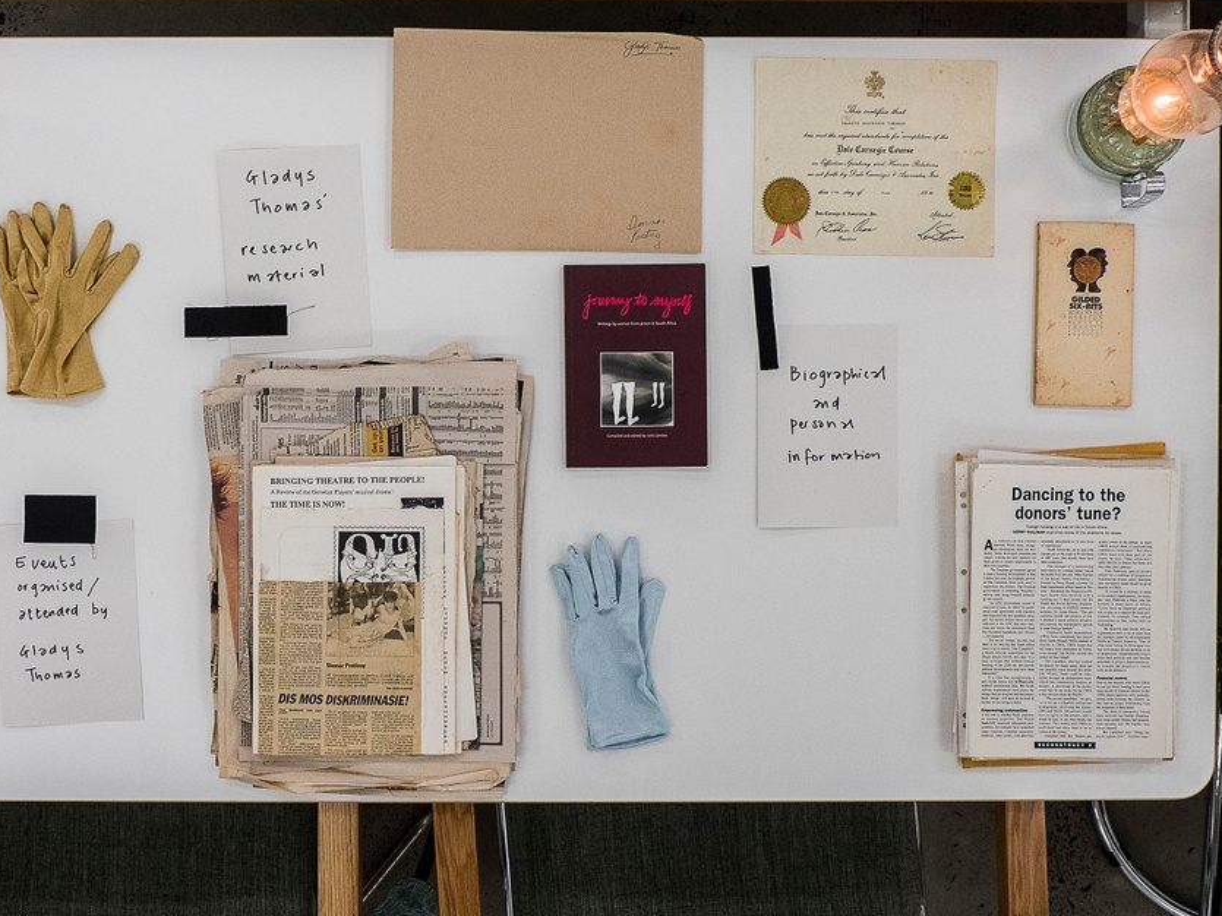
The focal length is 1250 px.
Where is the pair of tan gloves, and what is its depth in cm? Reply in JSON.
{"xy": [53, 300], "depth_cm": 130.3}
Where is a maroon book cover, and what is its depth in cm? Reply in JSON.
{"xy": [634, 365], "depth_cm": 130.6}
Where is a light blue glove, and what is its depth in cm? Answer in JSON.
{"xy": [612, 643], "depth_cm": 129.9}
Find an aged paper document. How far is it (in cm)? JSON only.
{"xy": [875, 157], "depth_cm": 129.2}
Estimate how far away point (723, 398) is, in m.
1.307
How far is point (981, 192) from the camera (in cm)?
129.9
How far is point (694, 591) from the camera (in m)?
1.313
